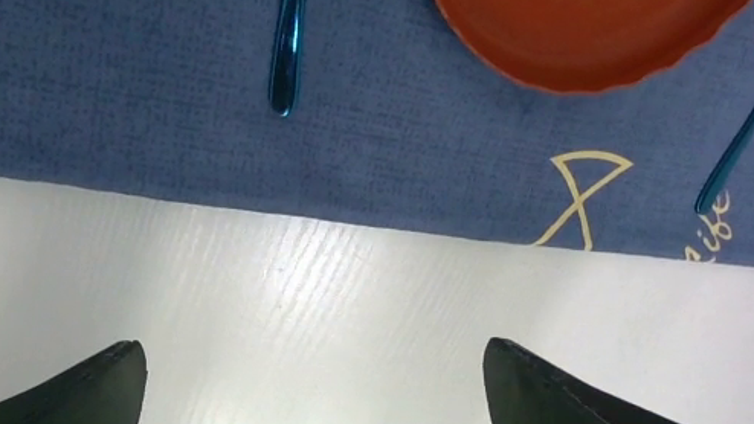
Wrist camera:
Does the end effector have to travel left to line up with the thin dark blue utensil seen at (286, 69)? Yes.
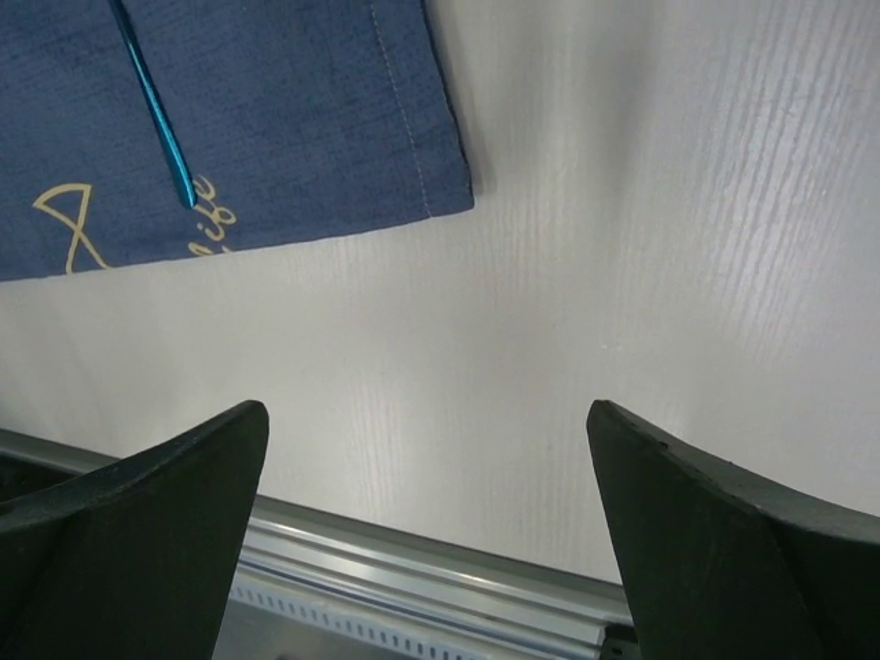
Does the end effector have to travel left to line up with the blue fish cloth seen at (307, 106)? Yes.
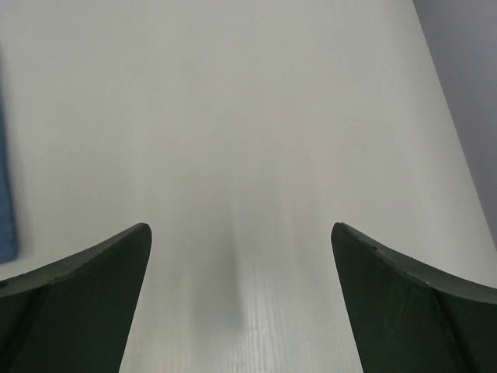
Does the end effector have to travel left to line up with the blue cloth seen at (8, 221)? Yes.
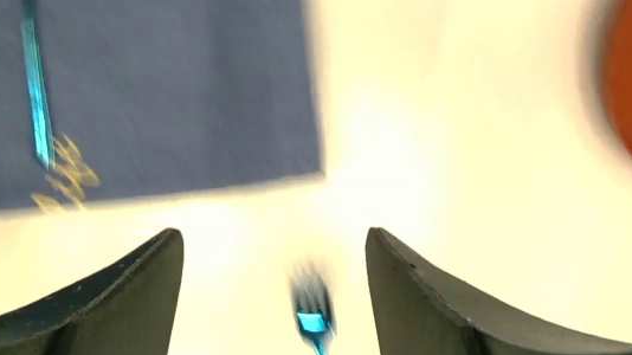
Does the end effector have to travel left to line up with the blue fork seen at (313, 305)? No.
